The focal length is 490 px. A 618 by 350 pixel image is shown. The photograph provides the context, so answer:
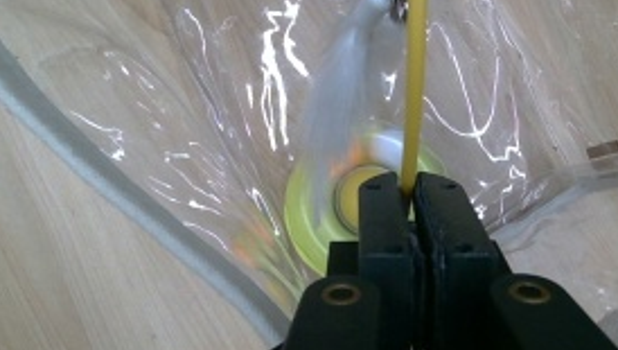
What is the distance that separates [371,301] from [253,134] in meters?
0.235

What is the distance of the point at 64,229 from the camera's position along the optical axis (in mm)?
293

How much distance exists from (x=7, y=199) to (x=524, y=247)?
0.305m

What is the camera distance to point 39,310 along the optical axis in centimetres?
28.9

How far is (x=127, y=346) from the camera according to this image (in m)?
0.289

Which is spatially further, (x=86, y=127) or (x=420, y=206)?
(x=86, y=127)

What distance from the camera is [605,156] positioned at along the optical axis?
0.919 feet

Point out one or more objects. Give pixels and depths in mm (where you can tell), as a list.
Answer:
- white tassel (341, 93): 296 mm
- thin yellow cord (413, 44)

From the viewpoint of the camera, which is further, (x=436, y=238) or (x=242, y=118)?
(x=242, y=118)

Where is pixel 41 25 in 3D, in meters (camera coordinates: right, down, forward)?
(-0.153, -0.086, 0.302)

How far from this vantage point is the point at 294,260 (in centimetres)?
29.2

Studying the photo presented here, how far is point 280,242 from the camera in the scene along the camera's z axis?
0.293 metres

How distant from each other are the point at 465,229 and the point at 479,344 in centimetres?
2.0

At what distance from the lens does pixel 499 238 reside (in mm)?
289

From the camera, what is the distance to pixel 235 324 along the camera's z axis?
0.291 m

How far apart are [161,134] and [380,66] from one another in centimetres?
13.6

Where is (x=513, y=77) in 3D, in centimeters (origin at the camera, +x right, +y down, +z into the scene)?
(13.1, -6.3, 30.2)

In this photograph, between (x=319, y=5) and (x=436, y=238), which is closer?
(x=436, y=238)
